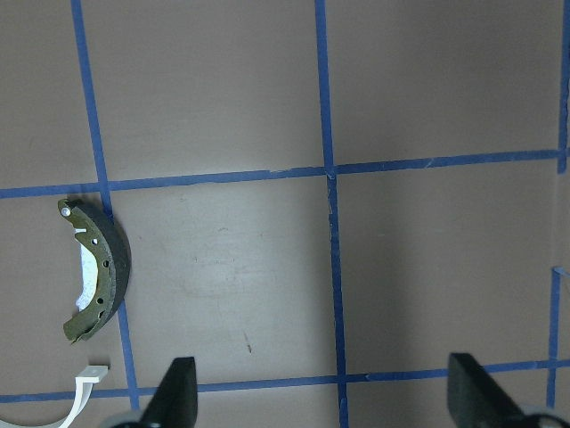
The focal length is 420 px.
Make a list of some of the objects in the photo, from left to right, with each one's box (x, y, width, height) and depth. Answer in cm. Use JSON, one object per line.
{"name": "white strap", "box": [0, 366, 108, 62], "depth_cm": 46.1}
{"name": "dark curved brake shoe", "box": [58, 199, 72, 143], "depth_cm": 42.2}

